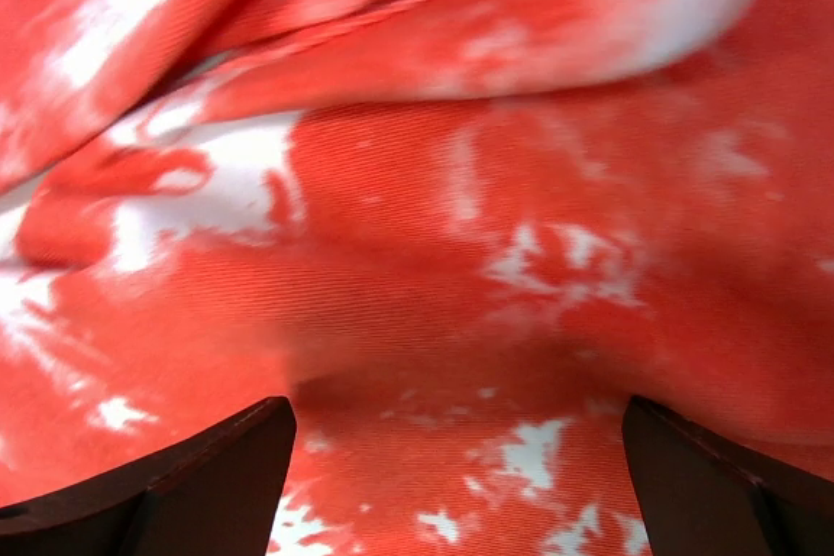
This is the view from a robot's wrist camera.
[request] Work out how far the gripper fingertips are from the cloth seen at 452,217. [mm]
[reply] 50 millimeters.
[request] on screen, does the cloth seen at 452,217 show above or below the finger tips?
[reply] Above.
